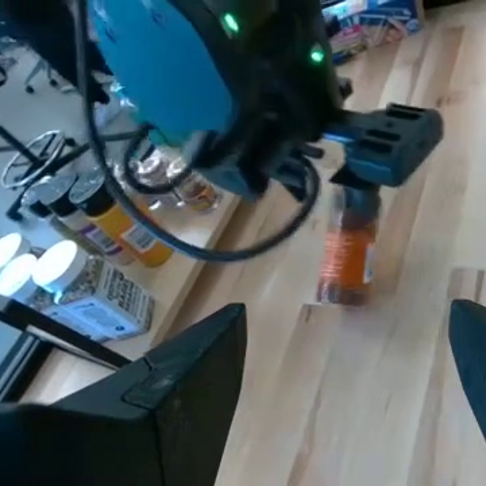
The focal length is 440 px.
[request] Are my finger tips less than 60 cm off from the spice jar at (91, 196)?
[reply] yes
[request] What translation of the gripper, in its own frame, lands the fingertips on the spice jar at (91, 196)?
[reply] 20.7 cm left, 3.8 cm down, 29.9 cm forward
